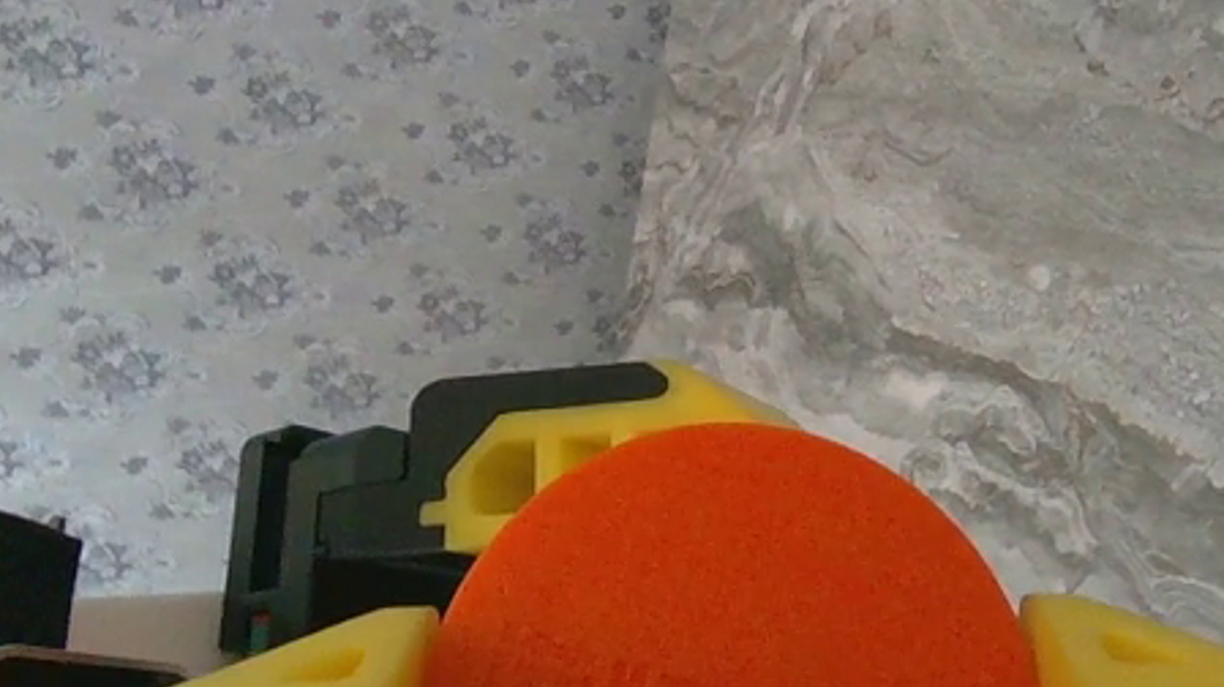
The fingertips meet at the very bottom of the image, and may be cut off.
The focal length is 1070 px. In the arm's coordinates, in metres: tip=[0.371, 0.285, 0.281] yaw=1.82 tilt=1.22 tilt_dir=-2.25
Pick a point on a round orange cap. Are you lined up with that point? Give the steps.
Round orange cap: pixel (729, 639)
Where the gripper would land if lowered straight down: (730, 660)
Error right in the picture ≈ 0.012 m
Error up in the picture ≈ 0.001 m
Picture right, in the arm's axes = (cos(yaw), sin(yaw)) = (cos(1.82), sin(1.82)) = (-0.247, 0.969)
Picture up, in the arm's axes = (-sin(yaw), cos(yaw)) = (-0.969, -0.247)
Move = error right × picture right + error up × picture up = 0.012 × (-0.247, 0.969) + 0.001 × (-0.969, -0.247) = (-0.004, 0.011) m
Target = tip + move = (0.371, 0.285) + (-0.004, 0.011) = (0.367, 0.296) m
Distance to move = √((-0.004)² + 0.011²) = 0.012 m
Lined up (within 0.02 m)? 0.012 < 0.02, so yes
